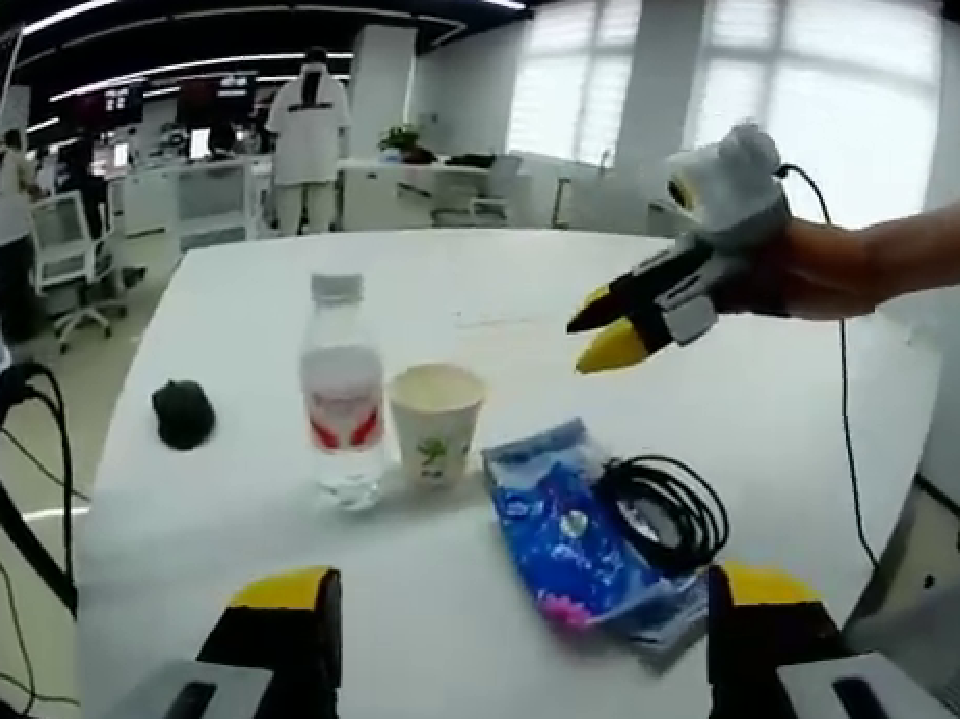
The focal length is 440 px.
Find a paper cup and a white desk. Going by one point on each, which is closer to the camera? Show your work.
Paper cup: at (435, 422), depth: about 30.4 cm
White desk: at (468, 715), depth: about 19.1 cm
Comparison: 19.1 < 30.4
Closer to the camera: white desk
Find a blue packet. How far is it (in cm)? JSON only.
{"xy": [562, 539], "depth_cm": 29.0}
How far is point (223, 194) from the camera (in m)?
1.799
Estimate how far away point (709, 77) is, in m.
2.445
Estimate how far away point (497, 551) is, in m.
0.300
